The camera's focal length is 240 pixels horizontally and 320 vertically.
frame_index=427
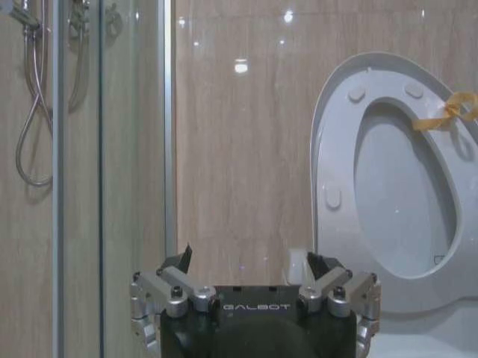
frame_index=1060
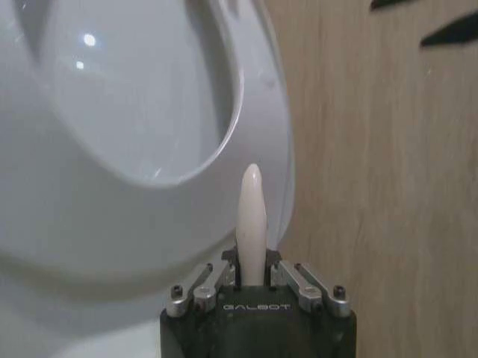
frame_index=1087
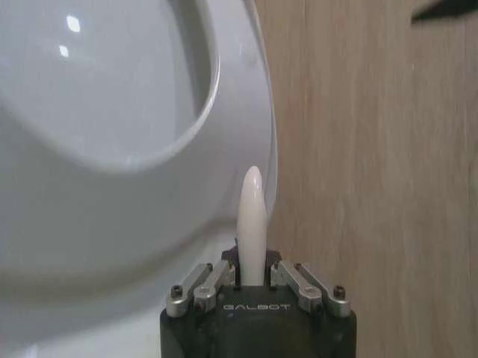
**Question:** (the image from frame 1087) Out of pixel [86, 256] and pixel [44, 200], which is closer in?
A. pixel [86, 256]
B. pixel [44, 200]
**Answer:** B.

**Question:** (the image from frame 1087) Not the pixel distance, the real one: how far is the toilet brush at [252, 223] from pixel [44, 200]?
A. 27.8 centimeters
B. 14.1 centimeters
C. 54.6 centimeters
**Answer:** B.

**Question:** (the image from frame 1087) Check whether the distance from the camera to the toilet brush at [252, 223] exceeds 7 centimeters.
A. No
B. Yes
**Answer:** B.

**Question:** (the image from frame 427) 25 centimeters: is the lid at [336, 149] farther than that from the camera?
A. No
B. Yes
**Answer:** B.

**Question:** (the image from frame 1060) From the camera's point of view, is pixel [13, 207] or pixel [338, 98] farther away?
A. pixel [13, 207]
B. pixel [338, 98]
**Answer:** B.

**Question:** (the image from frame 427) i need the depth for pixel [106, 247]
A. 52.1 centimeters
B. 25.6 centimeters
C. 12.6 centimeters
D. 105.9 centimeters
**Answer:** A.

